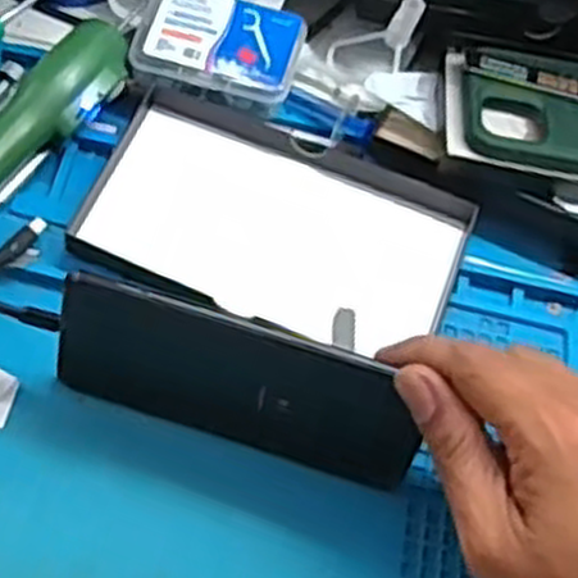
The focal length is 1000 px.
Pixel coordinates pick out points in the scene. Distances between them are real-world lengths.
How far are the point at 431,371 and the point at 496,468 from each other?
0.135 ft

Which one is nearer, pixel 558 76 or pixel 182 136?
pixel 558 76

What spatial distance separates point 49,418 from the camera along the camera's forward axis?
1.473ft

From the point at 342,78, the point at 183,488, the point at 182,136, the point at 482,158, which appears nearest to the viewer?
the point at 183,488

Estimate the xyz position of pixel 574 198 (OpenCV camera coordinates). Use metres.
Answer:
(0.136, -0.045, 0.502)

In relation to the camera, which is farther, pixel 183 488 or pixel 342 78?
pixel 342 78

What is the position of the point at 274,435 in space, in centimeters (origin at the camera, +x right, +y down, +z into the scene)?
(-0.8, 6.4, 45.7)

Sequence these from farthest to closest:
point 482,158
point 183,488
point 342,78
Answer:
point 342,78 → point 482,158 → point 183,488

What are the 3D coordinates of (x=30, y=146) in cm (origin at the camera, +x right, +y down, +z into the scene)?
(-12.8, -7.0, 47.8)

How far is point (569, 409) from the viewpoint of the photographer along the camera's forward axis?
0.358 metres

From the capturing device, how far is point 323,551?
442mm

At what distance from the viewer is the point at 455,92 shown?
20.95 inches

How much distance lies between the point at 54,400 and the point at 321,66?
242 millimetres

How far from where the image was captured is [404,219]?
80.0cm

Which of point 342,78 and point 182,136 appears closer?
point 342,78

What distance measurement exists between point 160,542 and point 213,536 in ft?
0.074

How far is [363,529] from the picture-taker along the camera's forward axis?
449mm

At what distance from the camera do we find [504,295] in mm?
511

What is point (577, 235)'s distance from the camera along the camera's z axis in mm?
532

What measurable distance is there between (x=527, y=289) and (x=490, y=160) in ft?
0.216

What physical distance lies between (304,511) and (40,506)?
4.51 inches

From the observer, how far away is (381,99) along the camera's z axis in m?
0.528

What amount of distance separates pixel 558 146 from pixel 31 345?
0.279 m
